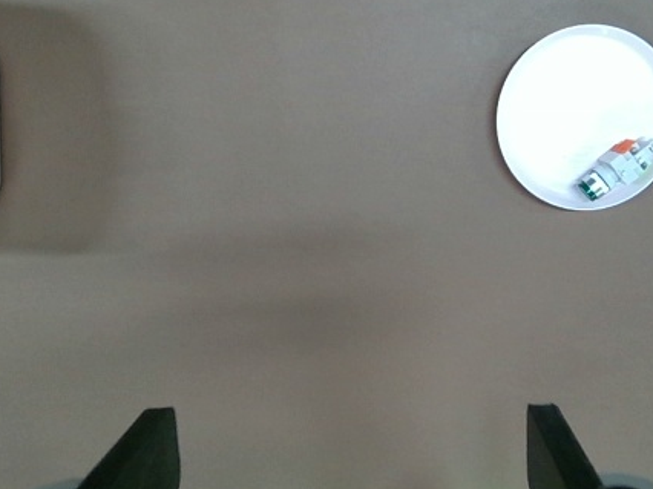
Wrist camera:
Q: So how far away from us is the point at (42, 60) in this picture? Use centimeters. A rough figure will do. Write numbers in words.
A: sixty-two centimetres
Q: What's the depth of the point at (250, 338) in this frame? Use centimeters. A rough figure will do. Write numbers in words.
A: sixty-seven centimetres
Q: Please determine whether the point at (561, 469) is closer to the camera than the point at (177, 230).
A: yes
Q: Estimate the camera's range to the point at (394, 147). Use centimeters. A rough figure will do. Write numbers in words.
A: sixty centimetres
Q: What distance is the point at (302, 152) from the camera at? Use centimeters. A rough figure will do. Write numbers in words.
A: sixty-two centimetres
Q: Find the depth of the point at (204, 218). Use centimeters. A rough figure will do. Write numbers in words.
A: sixty-four centimetres
Q: Let me check the distance from the point at (561, 469) to the point at (394, 147). Use centimeters. A rough figure will do. Write numbers in words.
A: fifty-one centimetres
Q: what's the real distance the point at (177, 230) to the point at (42, 60)
Use centimeters. A rough figure will do. Write numbers in words.
A: twenty-two centimetres
